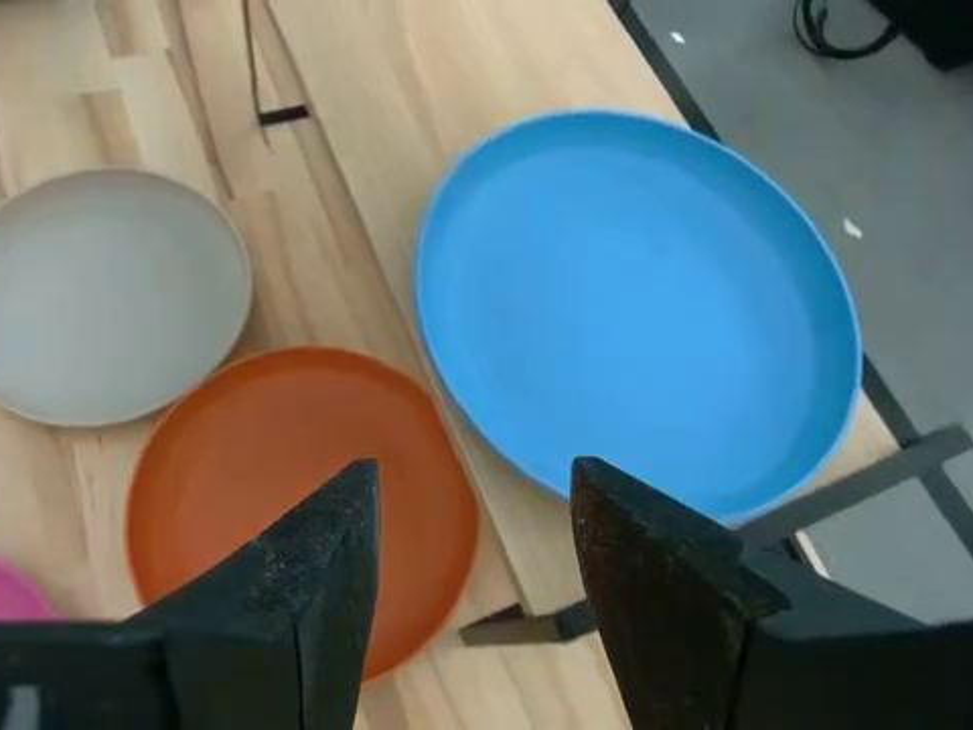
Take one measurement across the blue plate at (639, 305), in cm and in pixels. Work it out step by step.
Real size ≈ 19.1 cm
Edge pixels: (417, 273), (860, 349)
Size in the image = sqrt((860 - 417)^2 + (349 - 273)^2) = 449 px
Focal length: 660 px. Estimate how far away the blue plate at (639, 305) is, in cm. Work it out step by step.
Distance from the camera = focal length * real size / size in the image = 660 * 19.1 / 449 = 28.1 cm
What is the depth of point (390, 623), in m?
0.362
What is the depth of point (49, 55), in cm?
50.4
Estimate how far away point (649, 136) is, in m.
0.321
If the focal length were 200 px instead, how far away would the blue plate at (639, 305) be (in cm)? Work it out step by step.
Distance from the camera = focal length * real size / size in the image = 200 * 19.1 / 449 = 8.5 cm
